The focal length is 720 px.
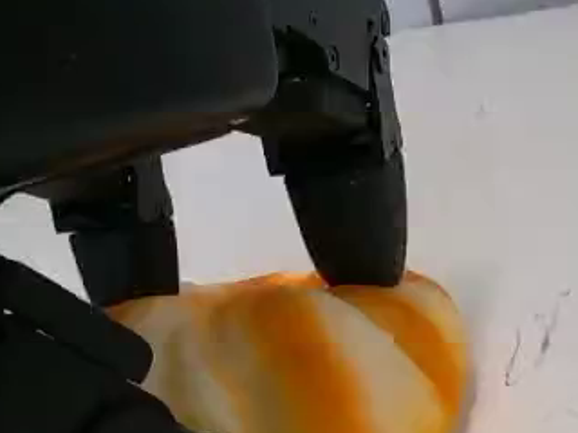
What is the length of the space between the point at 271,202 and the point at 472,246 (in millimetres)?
109

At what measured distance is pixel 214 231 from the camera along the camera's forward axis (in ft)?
1.001

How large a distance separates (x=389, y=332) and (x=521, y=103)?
20.6 cm

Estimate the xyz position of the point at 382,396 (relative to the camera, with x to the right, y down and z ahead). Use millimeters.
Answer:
(18, 36, 139)

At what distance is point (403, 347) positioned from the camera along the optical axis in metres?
0.147

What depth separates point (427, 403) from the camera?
14.7 cm

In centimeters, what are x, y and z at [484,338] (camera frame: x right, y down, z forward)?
(5.2, 3.3, 18.7)

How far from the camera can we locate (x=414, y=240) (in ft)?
0.803

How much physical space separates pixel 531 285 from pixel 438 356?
2.40 inches

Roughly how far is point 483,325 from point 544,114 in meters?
0.143

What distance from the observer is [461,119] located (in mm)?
326

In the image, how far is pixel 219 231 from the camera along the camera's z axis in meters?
0.304

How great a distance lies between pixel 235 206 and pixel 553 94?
5.83 inches

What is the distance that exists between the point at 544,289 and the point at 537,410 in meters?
0.049

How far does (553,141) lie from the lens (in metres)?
0.278

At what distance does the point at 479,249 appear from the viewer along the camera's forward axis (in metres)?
0.226

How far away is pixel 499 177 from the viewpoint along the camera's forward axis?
0.266 meters

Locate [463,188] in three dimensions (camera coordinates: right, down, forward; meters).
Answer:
(0.065, -0.010, 0.268)
